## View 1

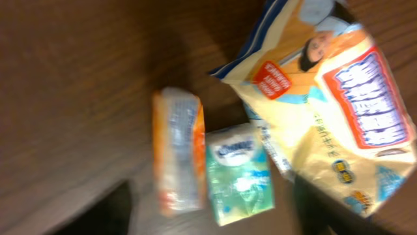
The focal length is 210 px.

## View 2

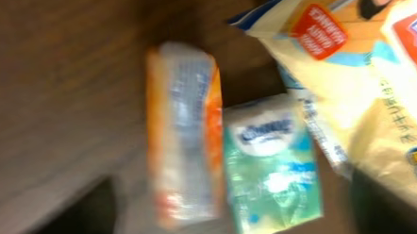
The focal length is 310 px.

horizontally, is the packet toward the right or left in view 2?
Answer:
right
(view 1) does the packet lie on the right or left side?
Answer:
right
